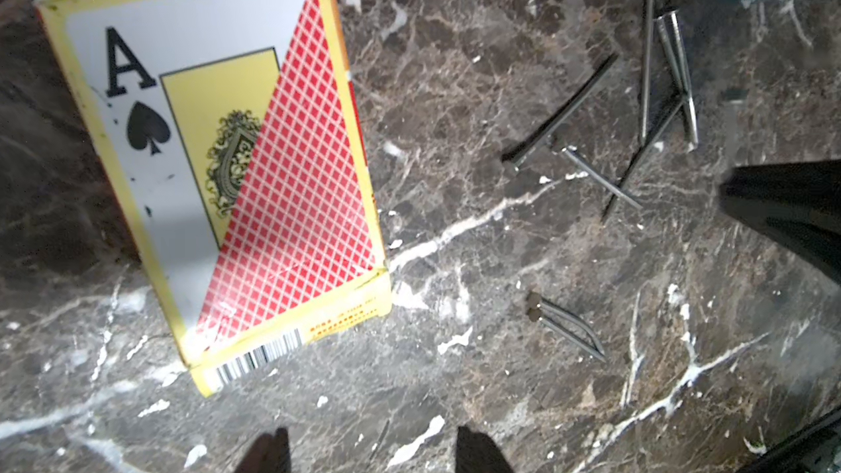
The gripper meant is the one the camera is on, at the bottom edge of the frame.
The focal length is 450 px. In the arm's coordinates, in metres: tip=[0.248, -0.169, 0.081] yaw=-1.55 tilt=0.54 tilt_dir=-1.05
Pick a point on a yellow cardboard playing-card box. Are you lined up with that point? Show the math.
Yellow cardboard playing-card box: at (198, 52)
Where the gripper would land: (301, 343)
Gap right in the picture ≈ -0.023 m
Gap up in the picture ≈ 0.080 m
Picture right, in the arm's axes = (cos(yaw), sin(yaw)) = (cos(-1.55), sin(-1.55)) = (0.021, -1.000)
Picture up, in the arm's axes = (-sin(yaw), cos(yaw)) = (1.000, 0.021)
Move = gap right × picture right + gap up × picture up = -0.023 × (0.021, -1.000) + 0.080 × (1.000, 0.021) = (0.080, 0.025) m
New position = tip + move = (0.248, -0.169) + (0.080, 0.025) = (0.328, -0.144) m
Distance to move = √(0.080² + 0.025²) = 0.084 m
Lined up (within 0.02 m)? 0.084 ≥ 0.02, so no
